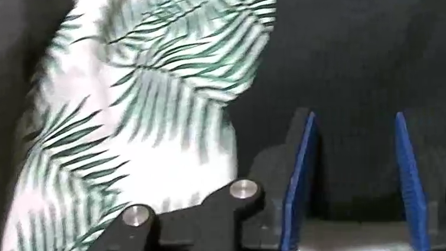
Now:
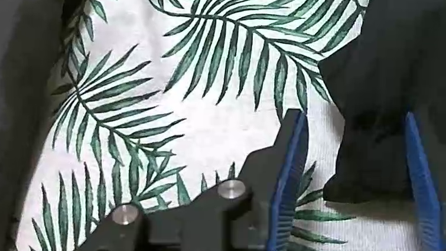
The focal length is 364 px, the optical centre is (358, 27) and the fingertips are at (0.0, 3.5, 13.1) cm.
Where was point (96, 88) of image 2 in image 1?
[56, 136]
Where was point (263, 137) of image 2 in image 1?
[191, 175]
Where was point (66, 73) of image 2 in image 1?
[30, 124]
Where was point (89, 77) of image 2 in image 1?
[50, 126]
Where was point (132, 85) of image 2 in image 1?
[86, 132]
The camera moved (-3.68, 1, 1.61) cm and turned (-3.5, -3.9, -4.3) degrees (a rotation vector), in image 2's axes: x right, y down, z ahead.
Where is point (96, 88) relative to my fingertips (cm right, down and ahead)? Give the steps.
Match in image 1: (56, 136)
Lens distortion: too large to triangulate
Depth by eye ≈ 16.8 cm
Right of the camera ≈ -15.1 cm
Down from the camera ≈ 3.6 cm
From the fingertips = (right, down, depth) - fingertips = (-15.1, 3.6, 16.8) - (0.0, 3.5, 13.1) = (-15.1, 0.1, 3.7) cm
Would closing now pinch that exact spot? no
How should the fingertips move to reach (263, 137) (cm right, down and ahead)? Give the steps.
Match in image 1: (191, 175)
Lens distortion: too large to triangulate
Depth by eye ≈ 15.5 cm
Right of the camera ≈ -4.3 cm
Down from the camera ≈ 5.0 cm
From the fingertips = (right, down, depth) - fingertips = (-4.3, 5.0, 15.5) - (0.0, 3.5, 13.1) = (-4.3, 1.5, 2.4) cm
Would closing now pinch that exact spot? no
